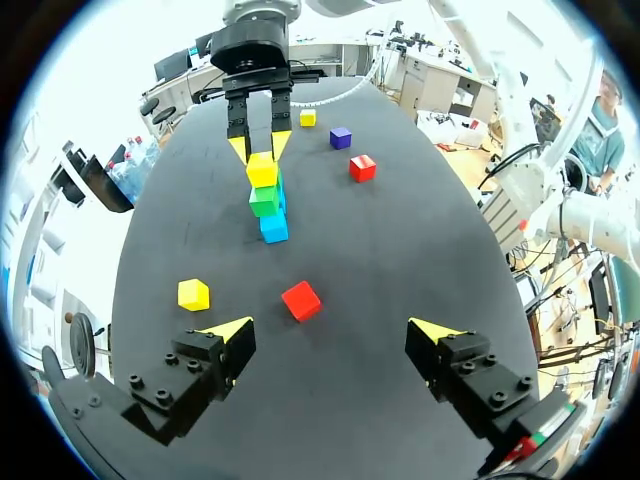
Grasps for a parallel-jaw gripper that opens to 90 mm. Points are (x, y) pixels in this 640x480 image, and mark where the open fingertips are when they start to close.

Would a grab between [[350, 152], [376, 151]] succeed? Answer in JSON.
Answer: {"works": false, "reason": "misses"}

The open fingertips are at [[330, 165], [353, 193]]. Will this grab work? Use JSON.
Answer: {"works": false, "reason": "misses"}

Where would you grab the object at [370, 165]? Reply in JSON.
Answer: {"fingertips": [[335, 165], [387, 172]]}

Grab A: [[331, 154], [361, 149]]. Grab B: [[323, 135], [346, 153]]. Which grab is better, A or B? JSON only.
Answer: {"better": "B", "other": "misses"}

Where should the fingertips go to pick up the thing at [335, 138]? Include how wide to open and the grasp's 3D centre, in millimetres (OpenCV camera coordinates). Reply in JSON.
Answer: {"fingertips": [[327, 146], [356, 142]], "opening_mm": 59, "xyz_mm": [23, -190, 365]}

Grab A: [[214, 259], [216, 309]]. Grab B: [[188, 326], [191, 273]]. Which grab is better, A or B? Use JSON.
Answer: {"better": "B", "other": "slips"}

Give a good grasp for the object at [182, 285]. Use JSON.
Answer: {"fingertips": [[178, 311], [214, 277]]}

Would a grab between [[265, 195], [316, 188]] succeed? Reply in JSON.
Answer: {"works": false, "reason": "slips"}

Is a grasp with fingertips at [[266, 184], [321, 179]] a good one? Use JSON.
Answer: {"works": false, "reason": "finger_hits_object"}

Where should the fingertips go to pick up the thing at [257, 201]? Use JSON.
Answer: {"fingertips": [[244, 194], [288, 185]]}

